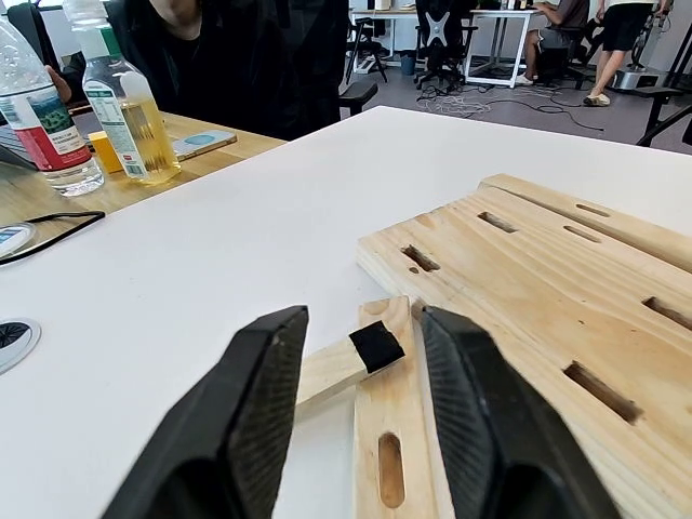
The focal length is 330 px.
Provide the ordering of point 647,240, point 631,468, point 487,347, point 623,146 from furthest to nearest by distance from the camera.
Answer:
point 623,146
point 647,240
point 631,468
point 487,347

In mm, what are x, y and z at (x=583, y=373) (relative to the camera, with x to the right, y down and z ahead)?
(117, 46, 171)

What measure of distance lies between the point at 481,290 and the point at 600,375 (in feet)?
0.258

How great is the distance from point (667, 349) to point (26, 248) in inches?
21.48

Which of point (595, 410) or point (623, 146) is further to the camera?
point (623, 146)

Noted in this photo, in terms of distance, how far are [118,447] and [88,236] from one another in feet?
0.857

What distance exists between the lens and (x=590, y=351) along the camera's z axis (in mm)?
180

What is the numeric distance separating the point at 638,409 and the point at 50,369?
34.6 centimetres

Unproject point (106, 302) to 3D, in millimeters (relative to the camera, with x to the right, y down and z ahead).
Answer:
(-204, 13, 267)

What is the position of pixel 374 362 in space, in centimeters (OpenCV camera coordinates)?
(0.9, 4.2, 17.6)

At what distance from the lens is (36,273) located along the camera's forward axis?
300 mm

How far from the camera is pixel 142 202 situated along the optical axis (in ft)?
1.297

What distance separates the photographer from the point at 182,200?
395 millimetres

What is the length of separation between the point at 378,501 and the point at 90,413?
17.8 cm

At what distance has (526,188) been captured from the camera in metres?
0.333

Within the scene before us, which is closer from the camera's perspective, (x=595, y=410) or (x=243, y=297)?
(x=595, y=410)

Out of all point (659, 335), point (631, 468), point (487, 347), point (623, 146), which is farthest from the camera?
point (623, 146)

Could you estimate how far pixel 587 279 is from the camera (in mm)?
222

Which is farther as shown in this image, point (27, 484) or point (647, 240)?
point (647, 240)

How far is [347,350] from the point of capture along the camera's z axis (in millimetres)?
183

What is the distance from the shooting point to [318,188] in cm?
40.9

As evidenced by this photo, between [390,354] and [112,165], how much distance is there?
55.7 centimetres

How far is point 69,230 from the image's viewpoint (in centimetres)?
34.3
